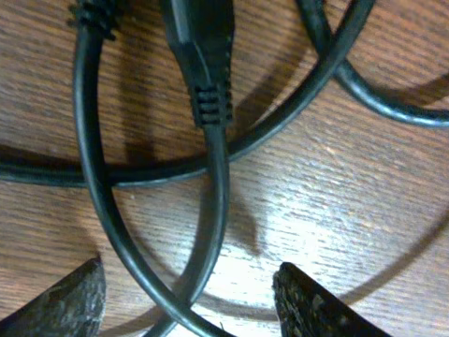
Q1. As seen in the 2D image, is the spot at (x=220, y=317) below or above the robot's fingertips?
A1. Below

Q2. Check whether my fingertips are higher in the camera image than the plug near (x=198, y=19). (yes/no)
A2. No

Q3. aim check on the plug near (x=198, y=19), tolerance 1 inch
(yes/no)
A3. No

